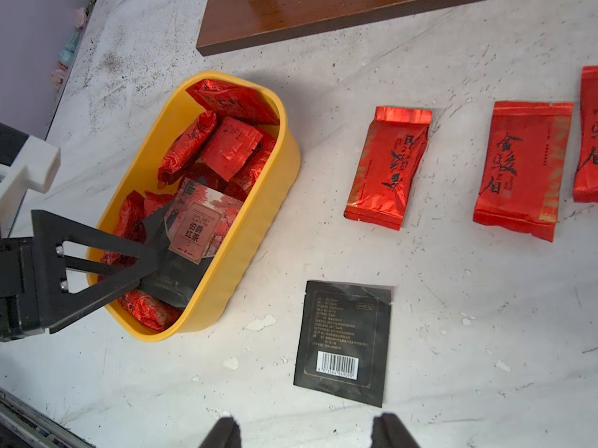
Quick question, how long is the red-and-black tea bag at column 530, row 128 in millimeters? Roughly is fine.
It comes to about 102 millimeters.
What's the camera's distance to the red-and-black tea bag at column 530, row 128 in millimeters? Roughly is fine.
The camera is 253 millimeters from the red-and-black tea bag at column 530, row 128.
